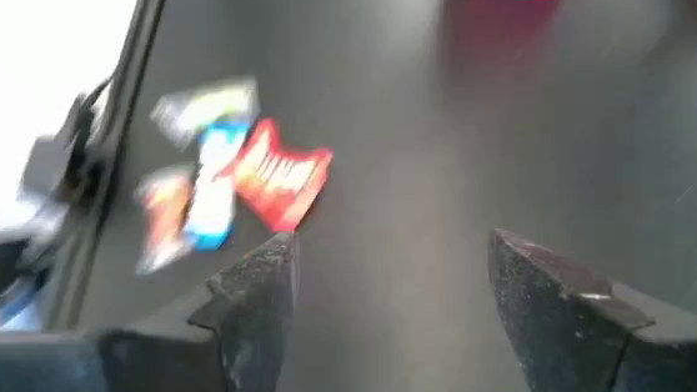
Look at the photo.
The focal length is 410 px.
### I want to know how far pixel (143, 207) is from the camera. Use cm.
31 cm

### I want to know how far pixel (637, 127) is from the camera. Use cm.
36 cm

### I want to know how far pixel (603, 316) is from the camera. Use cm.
6 cm

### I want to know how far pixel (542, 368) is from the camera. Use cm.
8 cm

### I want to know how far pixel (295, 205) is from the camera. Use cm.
30 cm

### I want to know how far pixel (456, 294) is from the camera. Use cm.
30 cm

